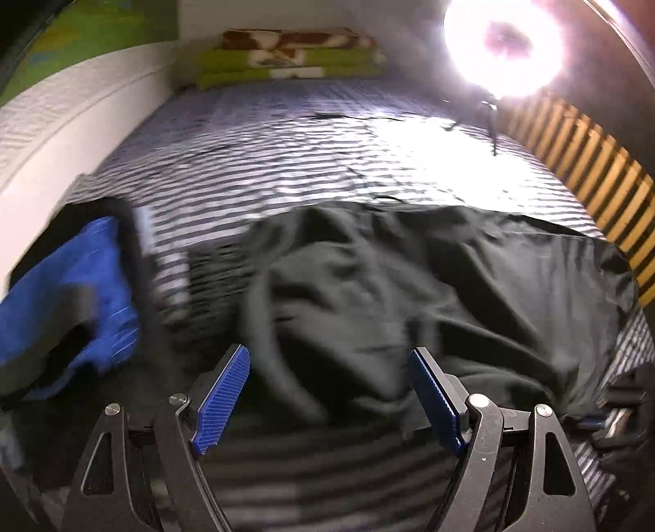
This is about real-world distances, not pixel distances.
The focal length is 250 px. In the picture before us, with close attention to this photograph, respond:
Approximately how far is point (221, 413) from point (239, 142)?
507 mm

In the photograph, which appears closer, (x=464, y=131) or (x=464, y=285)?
(x=464, y=285)

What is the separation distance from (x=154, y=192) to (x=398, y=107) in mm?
698

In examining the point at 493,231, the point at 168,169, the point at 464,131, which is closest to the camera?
the point at 493,231

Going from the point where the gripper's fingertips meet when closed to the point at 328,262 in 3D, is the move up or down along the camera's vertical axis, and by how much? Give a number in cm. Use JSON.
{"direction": "up", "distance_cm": 4.5}

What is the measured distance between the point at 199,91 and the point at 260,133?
0.811 m

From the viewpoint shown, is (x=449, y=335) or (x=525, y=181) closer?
(x=449, y=335)

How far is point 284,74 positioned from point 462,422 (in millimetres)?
1288

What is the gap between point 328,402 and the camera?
0.542 ft

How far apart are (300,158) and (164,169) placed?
27.8cm

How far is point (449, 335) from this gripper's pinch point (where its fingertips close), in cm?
13.3

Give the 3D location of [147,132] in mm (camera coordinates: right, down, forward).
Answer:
(-582, -460, 554)

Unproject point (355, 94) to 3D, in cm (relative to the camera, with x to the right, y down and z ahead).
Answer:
(9.5, -61.3, 69.0)

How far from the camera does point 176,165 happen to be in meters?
0.396

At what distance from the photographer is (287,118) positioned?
1.707ft

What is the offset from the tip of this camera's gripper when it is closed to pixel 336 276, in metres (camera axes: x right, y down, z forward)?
(0.008, -0.034, 0.080)

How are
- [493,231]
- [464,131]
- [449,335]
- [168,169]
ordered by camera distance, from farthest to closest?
[464,131]
[168,169]
[493,231]
[449,335]

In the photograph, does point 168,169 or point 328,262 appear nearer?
point 328,262

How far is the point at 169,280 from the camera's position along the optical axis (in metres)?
0.248

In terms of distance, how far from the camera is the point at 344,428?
0.542 feet

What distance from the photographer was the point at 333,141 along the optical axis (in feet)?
1.437

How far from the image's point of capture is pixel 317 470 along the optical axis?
0.145 meters

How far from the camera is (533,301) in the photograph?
23.2cm

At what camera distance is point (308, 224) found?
0.809 ft

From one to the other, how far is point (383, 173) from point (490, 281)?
0.788ft

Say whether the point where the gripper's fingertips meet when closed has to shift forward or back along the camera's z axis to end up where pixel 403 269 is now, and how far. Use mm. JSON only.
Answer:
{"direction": "forward", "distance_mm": 105}

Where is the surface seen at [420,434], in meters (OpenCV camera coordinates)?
(0.074, 0.129, 0.162)
